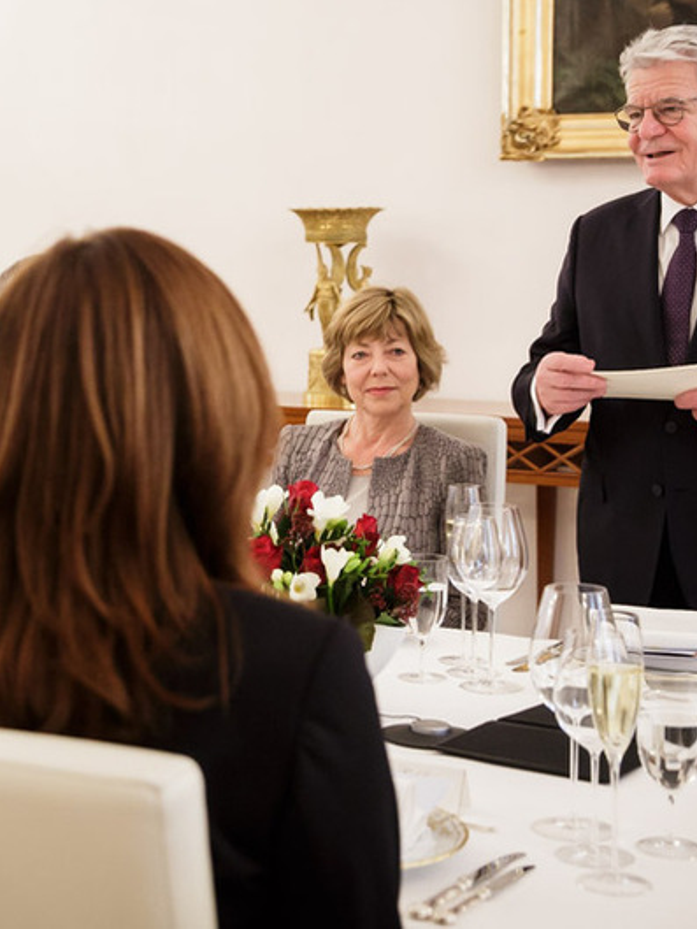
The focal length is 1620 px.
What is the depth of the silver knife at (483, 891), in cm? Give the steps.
Opposite edges: (426, 919), (525, 855)
Physical size parallel to the image plane: about 11.4 cm
Size in pixels = sqrt((525 - 426)^2 + (919 - 855)^2) = 118 px
Distance from the camera = focal length * physical size / size in pixels = 1620 * 11.4 / 118 = 156.5 cm
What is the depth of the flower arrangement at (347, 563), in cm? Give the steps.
Opposite edges: (252, 514), (416, 608)
Physical size parallel to the image plane: about 24.4 cm
Size in pixels = sqrt((416 - 252)^2 + (608 - 514)^2) = 189 px
Distance from the camera = focal length * physical size / size in pixels = 1620 * 24.4 / 189 = 209.1 cm
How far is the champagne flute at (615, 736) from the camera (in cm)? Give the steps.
Opposite edges: (611, 614), (622, 897)
Physical size parallel to the image plane: about 28.6 cm
Size in pixels = sqrt((622 - 611)^2 + (897 - 614)^2) = 283 px
Distance from the camera = focal length * physical size / size in pixels = 1620 * 28.6 / 283 = 163.7 cm
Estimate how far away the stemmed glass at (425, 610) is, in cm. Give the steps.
Opposite edges: (428, 554), (422, 682)
Physical size parallel to the image plane: about 18.2 cm
Size in pixels = sqrt((428 - 422)^2 + (682 - 554)^2) = 128 px
Distance from the camera = focal length * physical size / size in pixels = 1620 * 18.2 / 128 = 230.3 cm
